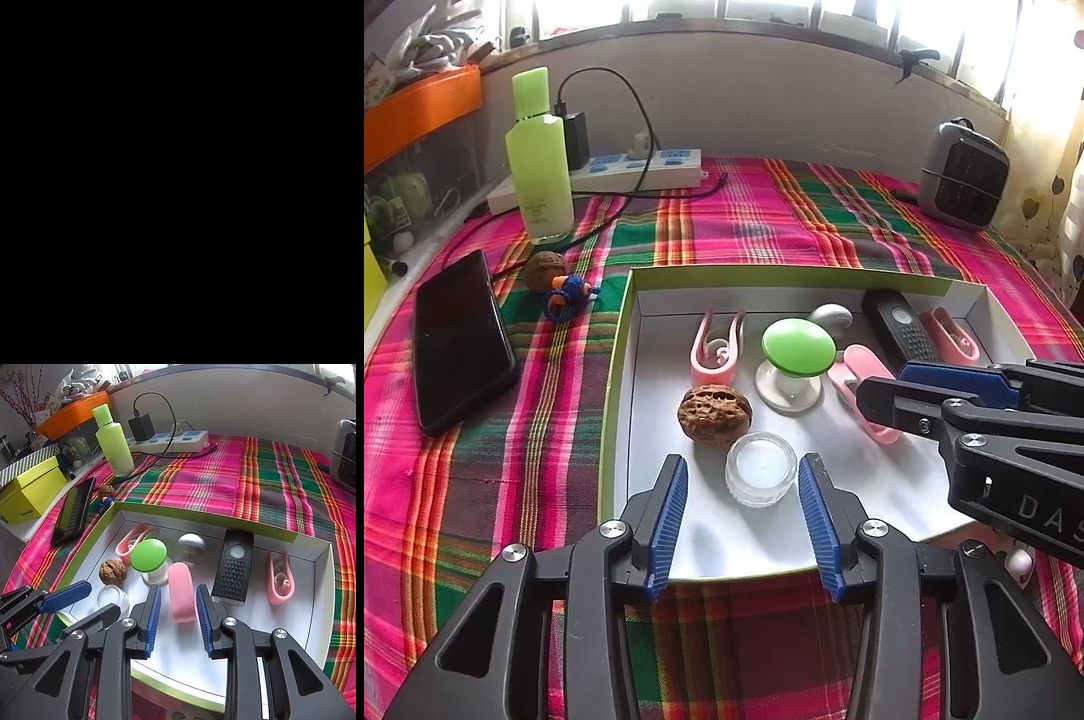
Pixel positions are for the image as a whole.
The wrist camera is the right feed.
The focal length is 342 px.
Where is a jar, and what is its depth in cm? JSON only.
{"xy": [761, 468], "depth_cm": 12.5}
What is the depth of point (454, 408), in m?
0.14
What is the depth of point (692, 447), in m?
0.15
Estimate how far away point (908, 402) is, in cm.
11.3
